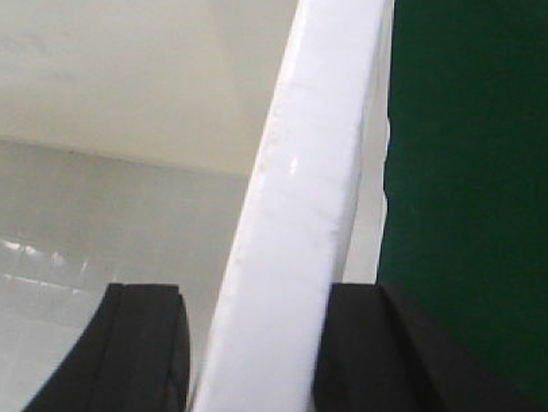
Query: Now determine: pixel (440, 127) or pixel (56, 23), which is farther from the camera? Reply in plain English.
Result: In this photo, of pixel (440, 127) and pixel (56, 23), the more distant one is pixel (440, 127).
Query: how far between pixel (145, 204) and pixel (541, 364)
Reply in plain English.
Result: In the real scene, pixel (145, 204) and pixel (541, 364) are separated by 9.1 inches, point to point.
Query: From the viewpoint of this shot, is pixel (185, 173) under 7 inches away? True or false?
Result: false
